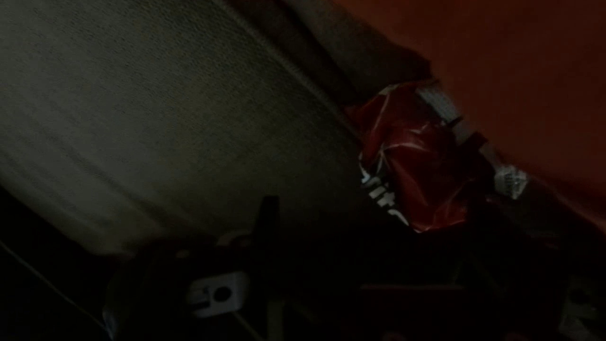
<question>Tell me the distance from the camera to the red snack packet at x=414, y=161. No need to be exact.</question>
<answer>19cm</answer>
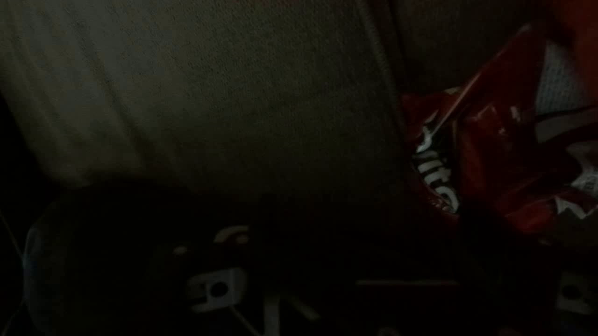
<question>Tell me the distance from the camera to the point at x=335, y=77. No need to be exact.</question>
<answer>25cm</answer>
